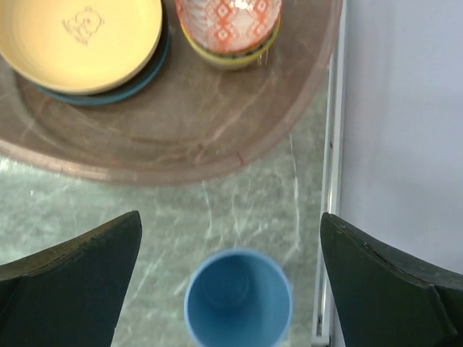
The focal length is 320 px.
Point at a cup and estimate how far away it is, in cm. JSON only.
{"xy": [238, 299], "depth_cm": 37.1}
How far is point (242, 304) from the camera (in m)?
0.361
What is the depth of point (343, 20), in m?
0.511
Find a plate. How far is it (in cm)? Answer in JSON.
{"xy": [75, 42], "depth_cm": 39.1}
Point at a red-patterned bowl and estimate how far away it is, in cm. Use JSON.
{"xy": [228, 22], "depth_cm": 38.7}
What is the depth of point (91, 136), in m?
0.419
